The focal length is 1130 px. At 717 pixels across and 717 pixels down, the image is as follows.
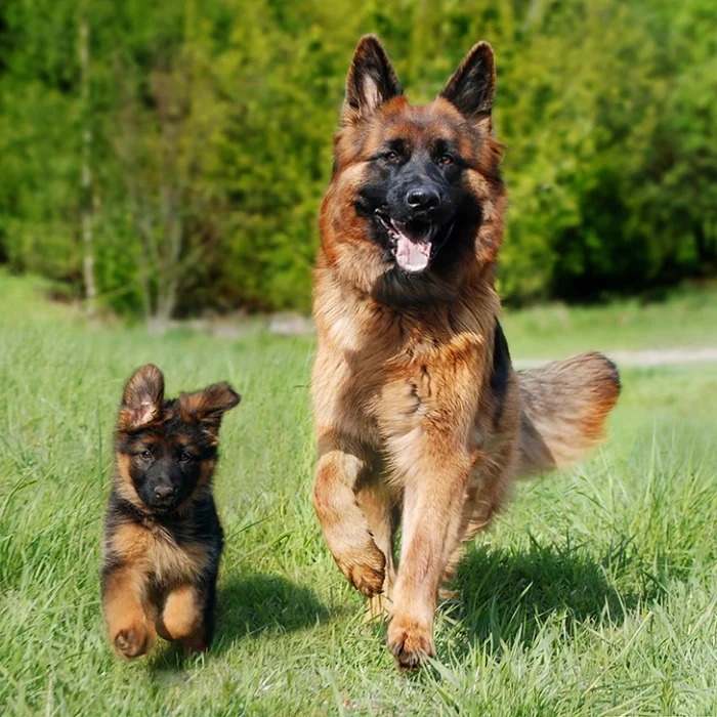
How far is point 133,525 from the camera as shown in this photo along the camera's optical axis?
16.2 feet

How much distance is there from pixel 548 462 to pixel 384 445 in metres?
1.45

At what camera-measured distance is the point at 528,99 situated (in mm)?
21156

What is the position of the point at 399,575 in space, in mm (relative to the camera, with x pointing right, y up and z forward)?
(177, -923, 4797)

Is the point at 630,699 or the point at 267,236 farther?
the point at 267,236

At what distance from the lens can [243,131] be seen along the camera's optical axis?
84.3 ft

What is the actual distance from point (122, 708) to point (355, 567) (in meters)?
1.24

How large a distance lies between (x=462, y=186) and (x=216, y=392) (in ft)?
4.93

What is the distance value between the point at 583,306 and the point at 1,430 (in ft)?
87.7

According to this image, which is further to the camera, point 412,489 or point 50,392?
point 50,392

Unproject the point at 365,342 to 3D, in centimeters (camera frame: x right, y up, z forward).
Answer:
(3, 7, 519)

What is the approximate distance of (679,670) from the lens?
4734 millimetres

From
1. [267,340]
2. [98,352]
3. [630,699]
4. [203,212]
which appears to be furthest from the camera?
[203,212]

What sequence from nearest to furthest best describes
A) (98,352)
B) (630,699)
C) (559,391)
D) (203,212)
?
(630,699) → (559,391) → (98,352) → (203,212)

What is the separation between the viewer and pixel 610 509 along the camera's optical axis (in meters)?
6.59

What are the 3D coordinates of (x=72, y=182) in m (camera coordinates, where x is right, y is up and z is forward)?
(-6.49, 3.98, 25.52)

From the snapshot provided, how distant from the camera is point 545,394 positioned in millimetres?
6430

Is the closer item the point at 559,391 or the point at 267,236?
the point at 559,391

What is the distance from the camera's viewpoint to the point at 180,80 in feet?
81.1

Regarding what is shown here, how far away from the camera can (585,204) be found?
31.3m

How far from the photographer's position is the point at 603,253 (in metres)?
31.9

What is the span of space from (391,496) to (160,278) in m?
20.2

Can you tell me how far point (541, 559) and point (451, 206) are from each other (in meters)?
2.03
